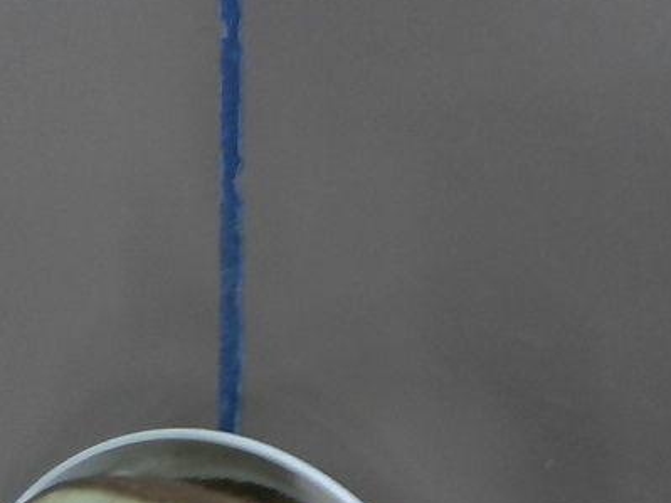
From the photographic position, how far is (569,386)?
0.832 feet

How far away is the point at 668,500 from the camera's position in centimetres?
24.3

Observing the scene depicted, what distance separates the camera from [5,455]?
32.2cm

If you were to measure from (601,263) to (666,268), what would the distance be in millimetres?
19

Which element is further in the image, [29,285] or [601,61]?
[29,285]

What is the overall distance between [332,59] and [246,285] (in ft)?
0.29

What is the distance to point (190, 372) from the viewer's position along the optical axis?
297 millimetres

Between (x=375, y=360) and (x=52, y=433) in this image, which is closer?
(x=375, y=360)

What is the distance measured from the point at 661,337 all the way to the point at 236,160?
160mm

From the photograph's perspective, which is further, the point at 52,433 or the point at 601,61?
the point at 52,433

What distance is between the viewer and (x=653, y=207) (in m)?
0.25

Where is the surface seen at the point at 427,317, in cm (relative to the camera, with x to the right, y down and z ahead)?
(3.2, 2.2, 26.9)

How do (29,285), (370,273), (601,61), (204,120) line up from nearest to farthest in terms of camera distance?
(601,61)
(370,273)
(204,120)
(29,285)

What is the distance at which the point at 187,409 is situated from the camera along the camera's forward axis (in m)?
0.30

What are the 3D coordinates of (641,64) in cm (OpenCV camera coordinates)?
(9.9, -6.1, 25.0)

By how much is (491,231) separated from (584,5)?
0.267ft

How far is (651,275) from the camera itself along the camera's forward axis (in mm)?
247

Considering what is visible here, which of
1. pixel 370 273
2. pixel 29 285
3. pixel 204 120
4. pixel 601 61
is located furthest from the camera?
pixel 29 285

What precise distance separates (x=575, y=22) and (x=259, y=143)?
0.12 m

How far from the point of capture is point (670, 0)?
24.9 centimetres

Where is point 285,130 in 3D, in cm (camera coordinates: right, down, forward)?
(-1.9, -4.5, 28.9)

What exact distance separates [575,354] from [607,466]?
0.04m

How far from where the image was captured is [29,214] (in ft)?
1.07
